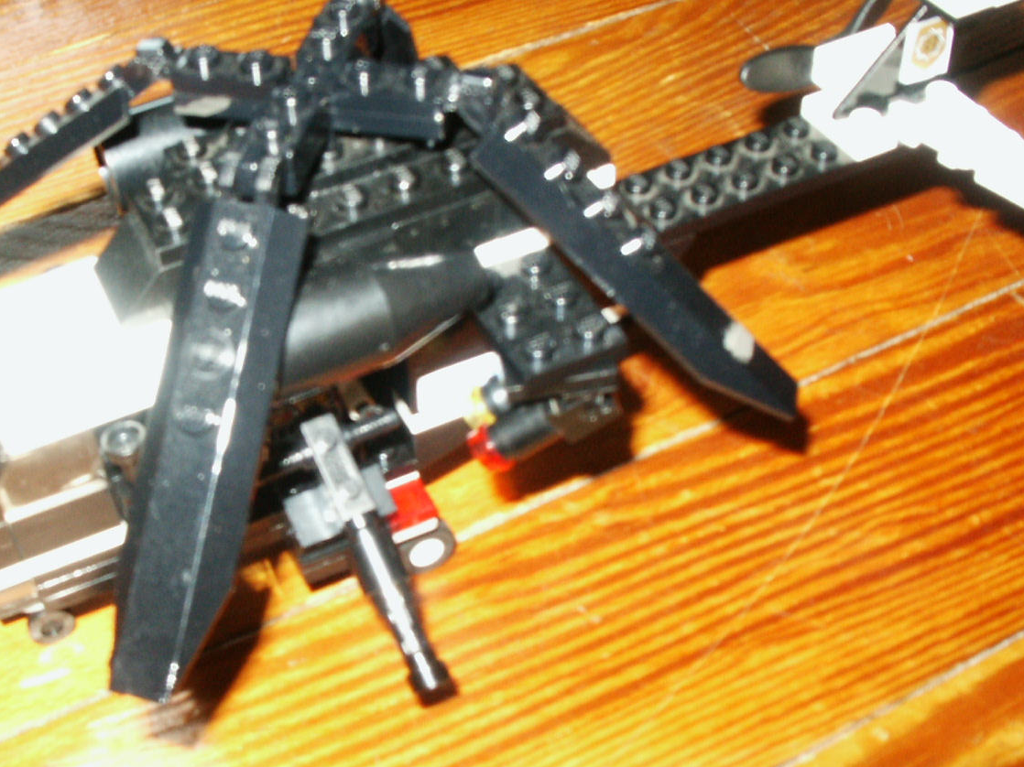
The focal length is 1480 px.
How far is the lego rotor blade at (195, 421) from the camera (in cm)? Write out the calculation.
Opposite edges: (256, 201), (150, 698)
Actual size ≈ 6.4 cm
Apparent size = √((256 − 150)² + (698 − 201)²) = 508 px
Depth = focal length × actual size / apparent size = 1480 × 6.4 / 508 = 18.6 cm
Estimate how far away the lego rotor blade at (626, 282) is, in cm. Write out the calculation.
Opposite edges: (494, 134), (786, 418)
Actual size ≈ 5.8 cm
Apparent size = √((786 − 494)² + (418 − 134)²) = 407 px
Depth = focal length × actual size / apparent size = 1480 × 5.8 / 407 = 21.1 cm
